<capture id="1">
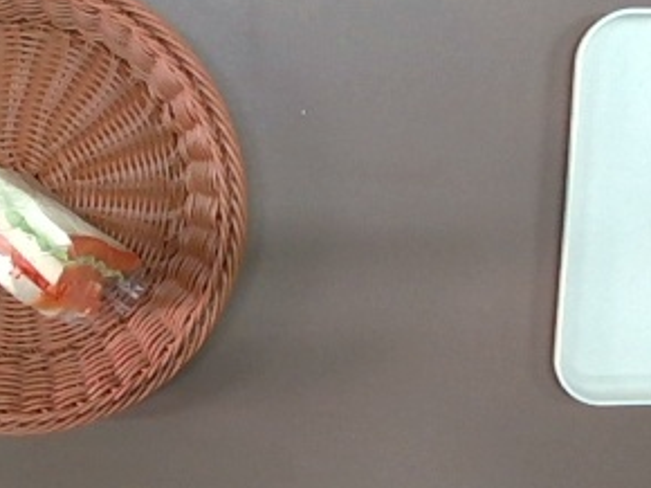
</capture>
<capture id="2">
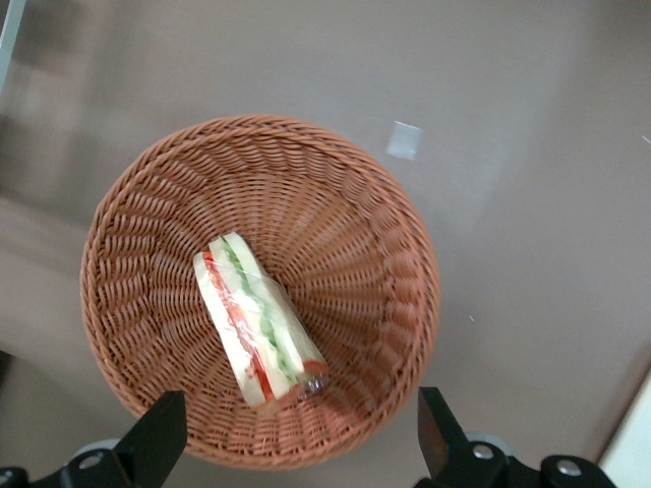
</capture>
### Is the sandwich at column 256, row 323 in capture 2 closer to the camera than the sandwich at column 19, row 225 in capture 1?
Yes

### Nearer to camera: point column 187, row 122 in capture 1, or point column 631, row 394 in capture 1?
point column 187, row 122 in capture 1

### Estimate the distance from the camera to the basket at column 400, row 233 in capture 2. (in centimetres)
32.0

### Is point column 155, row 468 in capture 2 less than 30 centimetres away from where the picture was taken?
Yes

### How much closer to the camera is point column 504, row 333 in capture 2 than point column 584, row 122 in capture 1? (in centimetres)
22.2

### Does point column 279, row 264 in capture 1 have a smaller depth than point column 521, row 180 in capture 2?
No

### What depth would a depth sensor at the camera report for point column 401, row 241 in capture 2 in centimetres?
32.1

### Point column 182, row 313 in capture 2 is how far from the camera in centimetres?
36.6

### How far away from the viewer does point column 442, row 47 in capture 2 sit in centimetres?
34.8

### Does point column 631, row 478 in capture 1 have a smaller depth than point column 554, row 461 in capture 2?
No

